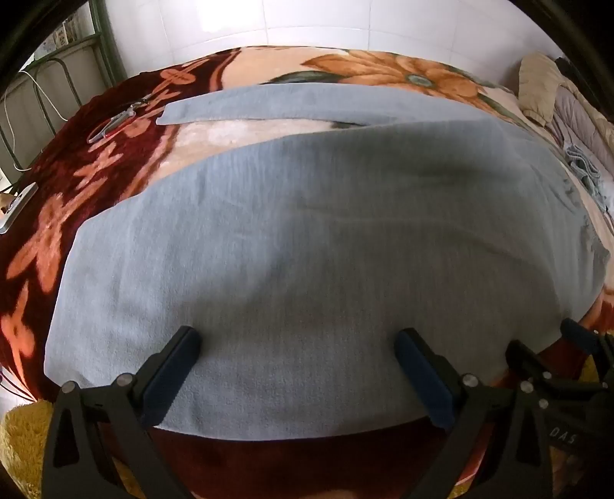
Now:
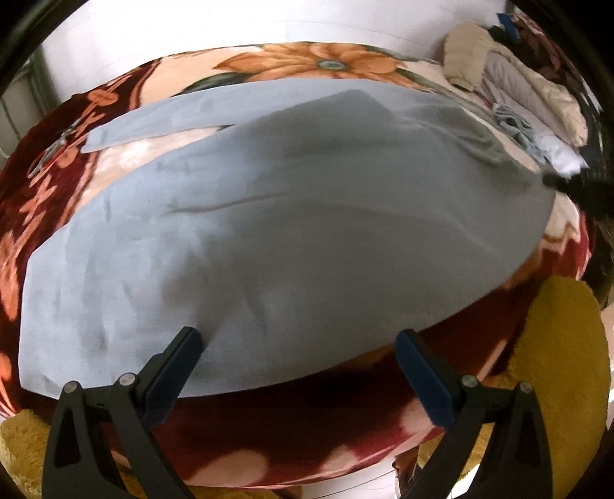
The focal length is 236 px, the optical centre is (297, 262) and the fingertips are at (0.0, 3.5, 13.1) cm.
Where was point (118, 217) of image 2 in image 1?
[215, 198]
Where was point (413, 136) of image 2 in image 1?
[522, 173]
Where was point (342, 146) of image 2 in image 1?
[458, 172]
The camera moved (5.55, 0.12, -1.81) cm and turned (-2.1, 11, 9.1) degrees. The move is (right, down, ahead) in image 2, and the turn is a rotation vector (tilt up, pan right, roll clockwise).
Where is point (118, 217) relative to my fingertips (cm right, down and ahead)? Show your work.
In image 1: (215, 198)
Lens distortion: too large to triangulate
Depth by eye ≈ 14.3 cm
Right of the camera ≈ -14.1 cm
Down from the camera ≈ -3.5 cm
Offset = (right, down, depth) - fingertips = (-14.1, -3.5, 14.3) - (0.0, 3.5, 13.1) = (-14.1, -7.0, 1.2) cm
Would closing now pinch that exact spot? no
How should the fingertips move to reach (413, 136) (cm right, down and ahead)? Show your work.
In image 1: (522, 173)
Lens distortion: too large to triangulate
Depth by eye ≈ 18.1 cm
Right of the camera ≈ 11.0 cm
Down from the camera ≈ -12.0 cm
Offset = (right, down, depth) - fingertips = (11.0, -12.0, 18.1) - (0.0, 3.5, 13.1) = (11.0, -15.5, 5.0) cm
Would closing now pinch that exact spot? no
